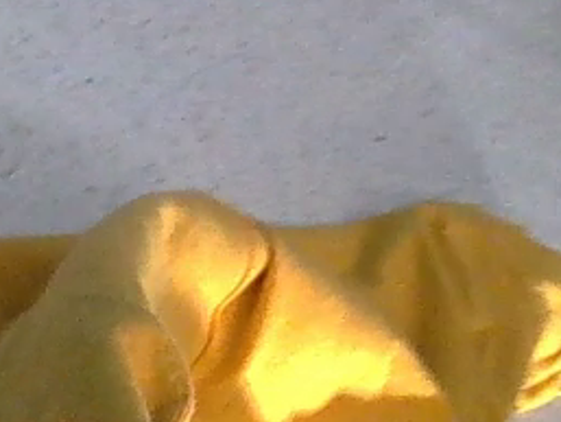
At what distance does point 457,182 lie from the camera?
551 mm

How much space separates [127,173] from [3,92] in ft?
0.209

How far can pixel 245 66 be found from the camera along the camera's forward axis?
1.440ft

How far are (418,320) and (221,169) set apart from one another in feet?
0.377

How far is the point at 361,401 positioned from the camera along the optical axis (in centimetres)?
36.0

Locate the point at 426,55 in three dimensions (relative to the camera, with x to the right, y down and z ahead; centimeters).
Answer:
(9.4, -10.3, 58.2)

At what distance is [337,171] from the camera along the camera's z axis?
1.526 feet

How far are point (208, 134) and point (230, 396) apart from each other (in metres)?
0.133

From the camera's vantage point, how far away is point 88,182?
34.0 cm

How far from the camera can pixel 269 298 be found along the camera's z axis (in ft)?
1.058

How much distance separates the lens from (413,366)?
0.368 metres

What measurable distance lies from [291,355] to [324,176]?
0.470 ft

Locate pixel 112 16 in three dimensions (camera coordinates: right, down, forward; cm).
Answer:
(-7.7, -9.0, 38.3)

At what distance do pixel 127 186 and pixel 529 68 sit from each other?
1.415 feet

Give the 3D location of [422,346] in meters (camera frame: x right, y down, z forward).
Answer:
(0.063, 0.062, 0.409)

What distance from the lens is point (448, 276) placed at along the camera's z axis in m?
0.424

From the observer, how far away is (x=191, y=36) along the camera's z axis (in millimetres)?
418
